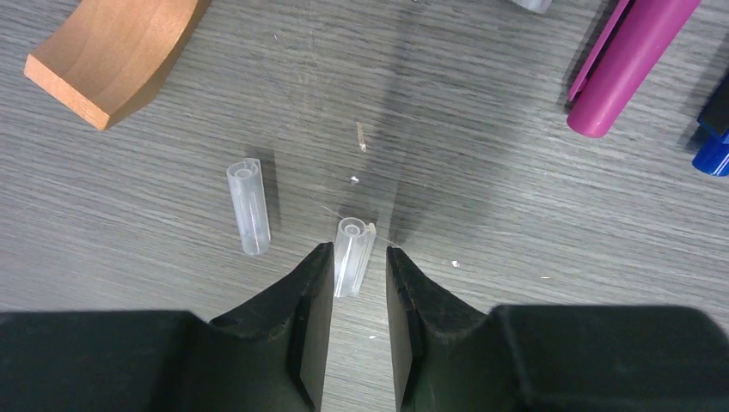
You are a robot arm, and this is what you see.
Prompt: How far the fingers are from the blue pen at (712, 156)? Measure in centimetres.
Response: 11 cm

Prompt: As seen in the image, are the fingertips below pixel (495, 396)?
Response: no

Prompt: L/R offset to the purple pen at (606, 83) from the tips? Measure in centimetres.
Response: 6 cm right

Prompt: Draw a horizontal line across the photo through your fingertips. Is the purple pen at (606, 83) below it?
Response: no

